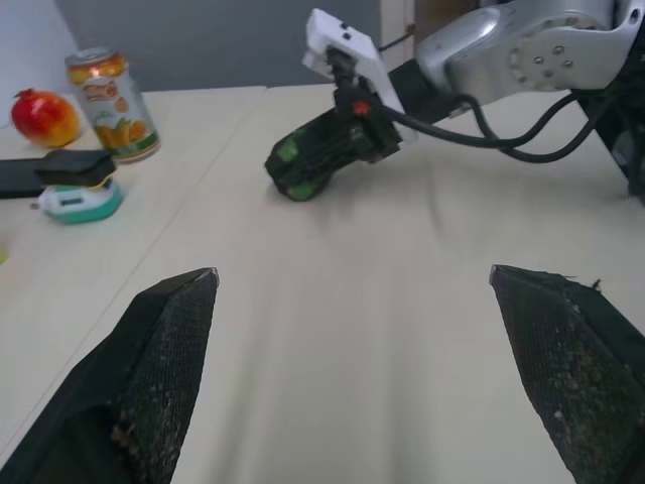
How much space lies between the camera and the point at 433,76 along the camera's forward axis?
284 mm

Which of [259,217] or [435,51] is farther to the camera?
[259,217]

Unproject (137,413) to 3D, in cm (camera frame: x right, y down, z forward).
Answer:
(-2.9, 2.6, 6.1)

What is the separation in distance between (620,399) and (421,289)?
0.201 metres

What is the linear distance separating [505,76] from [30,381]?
374mm

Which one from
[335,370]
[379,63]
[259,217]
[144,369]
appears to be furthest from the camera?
[259,217]

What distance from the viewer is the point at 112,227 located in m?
0.367

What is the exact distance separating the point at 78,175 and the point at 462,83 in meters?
0.325

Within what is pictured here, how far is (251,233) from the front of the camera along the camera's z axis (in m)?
0.331

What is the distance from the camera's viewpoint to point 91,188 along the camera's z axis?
0.357 m

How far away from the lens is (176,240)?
33.9cm

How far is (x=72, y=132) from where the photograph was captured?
0.509 metres

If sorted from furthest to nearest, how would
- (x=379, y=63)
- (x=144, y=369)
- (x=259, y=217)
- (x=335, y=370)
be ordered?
(x=259, y=217) > (x=379, y=63) > (x=335, y=370) > (x=144, y=369)

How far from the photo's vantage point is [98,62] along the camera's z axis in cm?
39.4

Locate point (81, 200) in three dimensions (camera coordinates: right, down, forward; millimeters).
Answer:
(-220, -40, 359)

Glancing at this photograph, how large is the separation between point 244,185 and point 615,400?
360 mm

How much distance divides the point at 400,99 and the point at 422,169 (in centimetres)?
8.7

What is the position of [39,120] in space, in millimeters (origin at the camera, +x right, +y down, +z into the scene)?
(-345, -152, 479)

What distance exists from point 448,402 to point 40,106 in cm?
55.1

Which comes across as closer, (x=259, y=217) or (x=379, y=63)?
(x=379, y=63)

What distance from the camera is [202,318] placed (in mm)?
92

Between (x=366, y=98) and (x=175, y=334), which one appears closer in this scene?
(x=175, y=334)

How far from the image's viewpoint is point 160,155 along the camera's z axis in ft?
1.527
